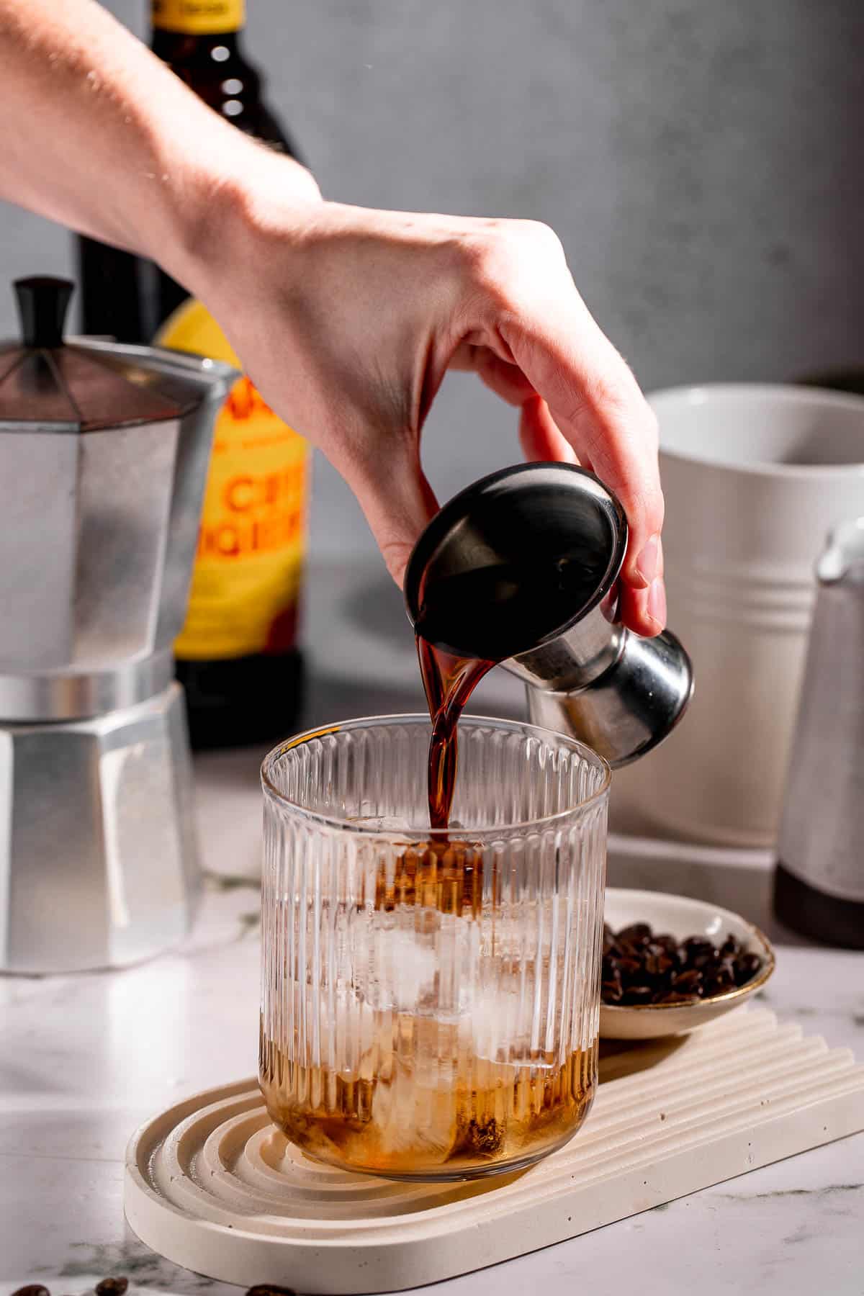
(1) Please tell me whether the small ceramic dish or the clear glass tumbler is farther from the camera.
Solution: The small ceramic dish lies farther out.
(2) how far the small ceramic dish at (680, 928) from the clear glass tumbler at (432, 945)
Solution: Just about 15.8 centimeters.
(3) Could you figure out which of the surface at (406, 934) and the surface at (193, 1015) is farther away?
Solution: The surface at (193, 1015) is deeper.
